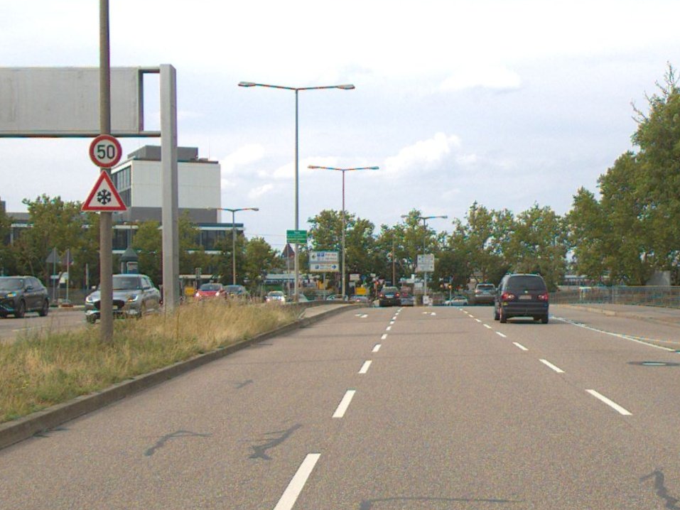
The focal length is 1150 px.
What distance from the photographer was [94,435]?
11988 mm

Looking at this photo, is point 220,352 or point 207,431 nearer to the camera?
point 207,431

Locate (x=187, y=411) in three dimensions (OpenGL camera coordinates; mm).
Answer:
(-1836, -1810, -14090)

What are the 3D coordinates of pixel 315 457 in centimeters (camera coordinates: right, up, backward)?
(-21, -168, -1001)

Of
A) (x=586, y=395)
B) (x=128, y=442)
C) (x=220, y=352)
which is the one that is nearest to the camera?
(x=128, y=442)

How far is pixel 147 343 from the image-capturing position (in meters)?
22.8

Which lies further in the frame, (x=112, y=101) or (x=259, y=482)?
(x=112, y=101)

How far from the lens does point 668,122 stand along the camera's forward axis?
153ft

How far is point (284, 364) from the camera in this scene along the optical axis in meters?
22.3

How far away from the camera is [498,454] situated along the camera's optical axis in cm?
1009

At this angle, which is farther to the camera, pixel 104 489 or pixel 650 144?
pixel 650 144

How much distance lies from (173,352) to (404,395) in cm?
719

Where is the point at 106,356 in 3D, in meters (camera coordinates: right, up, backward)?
(-3.98, -1.68, -20.18)

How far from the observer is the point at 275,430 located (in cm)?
1207

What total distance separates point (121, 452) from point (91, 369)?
7.01 metres

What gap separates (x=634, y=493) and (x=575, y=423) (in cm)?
415

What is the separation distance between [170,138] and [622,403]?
67.2 feet

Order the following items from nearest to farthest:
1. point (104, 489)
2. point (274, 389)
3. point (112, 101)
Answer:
1. point (104, 489)
2. point (274, 389)
3. point (112, 101)

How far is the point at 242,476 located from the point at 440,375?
9.77 metres

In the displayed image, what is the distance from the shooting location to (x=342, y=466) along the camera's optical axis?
953 centimetres

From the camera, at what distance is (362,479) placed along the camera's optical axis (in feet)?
29.3

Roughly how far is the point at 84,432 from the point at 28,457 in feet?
6.18

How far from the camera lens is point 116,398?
15.5 metres
